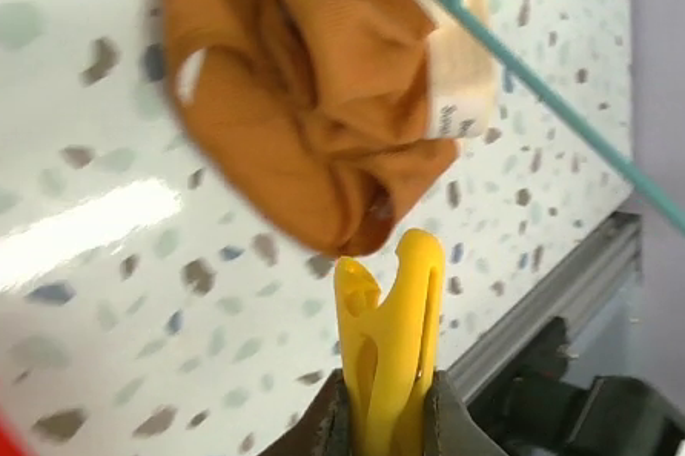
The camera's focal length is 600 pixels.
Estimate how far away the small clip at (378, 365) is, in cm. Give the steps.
Real size ~ 2.0 cm
Endpoints: (342, 362), (434, 370)
Apparent size = sqrt((434 - 342)**2 + (370 - 362)**2) = 92 px
Distance from the camera = focal length * real size / apparent size = 600 * 2.0 / 92 = 13.0 cm
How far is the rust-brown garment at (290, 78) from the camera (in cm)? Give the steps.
Real size ~ 12.8 cm
Endpoints: (167, 81), (427, 76)
Apparent size = sqrt((427 - 167)**2 + (81 - 76)**2) = 260 px
Distance from the camera = focal length * real size / apparent size = 600 * 12.8 / 260 = 29.5 cm
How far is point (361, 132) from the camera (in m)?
0.32
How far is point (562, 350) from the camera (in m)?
0.61
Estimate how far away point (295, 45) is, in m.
0.28
